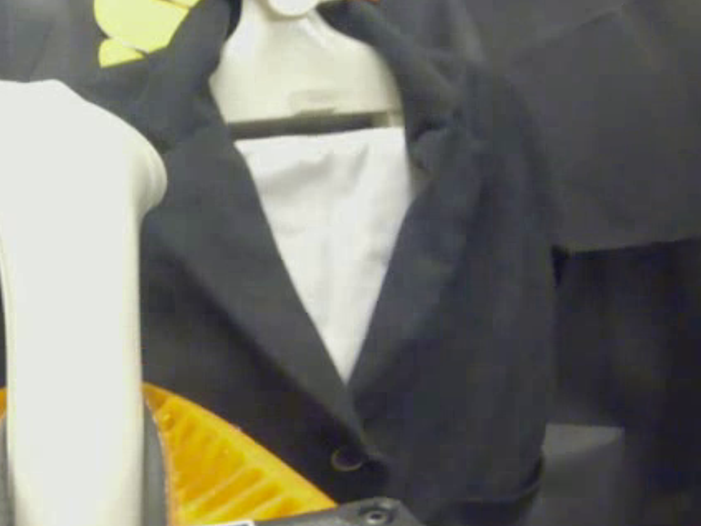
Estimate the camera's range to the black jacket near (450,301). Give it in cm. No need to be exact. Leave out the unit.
32
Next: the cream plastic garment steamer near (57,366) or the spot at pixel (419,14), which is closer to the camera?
cream plastic garment steamer near (57,366)
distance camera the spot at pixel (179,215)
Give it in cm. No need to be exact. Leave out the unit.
26
